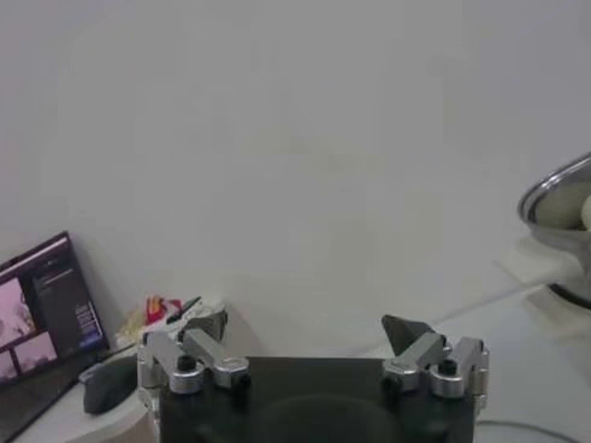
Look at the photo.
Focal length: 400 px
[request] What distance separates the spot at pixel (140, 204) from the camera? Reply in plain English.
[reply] From the lens, the spot at pixel (140, 204) is about 75.0 centimeters away.
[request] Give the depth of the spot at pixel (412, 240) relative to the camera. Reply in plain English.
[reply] The camera sees the spot at pixel (412, 240) at a depth of 68.5 centimeters.
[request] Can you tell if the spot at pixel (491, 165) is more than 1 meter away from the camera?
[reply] No.
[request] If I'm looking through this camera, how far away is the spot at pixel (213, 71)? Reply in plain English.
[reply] From the lens, the spot at pixel (213, 71) is about 68.3 centimeters away.
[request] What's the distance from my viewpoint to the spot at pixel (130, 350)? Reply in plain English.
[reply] From the lens, the spot at pixel (130, 350) is about 65.6 centimeters away.
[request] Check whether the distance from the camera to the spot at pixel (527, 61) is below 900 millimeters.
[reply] Yes.
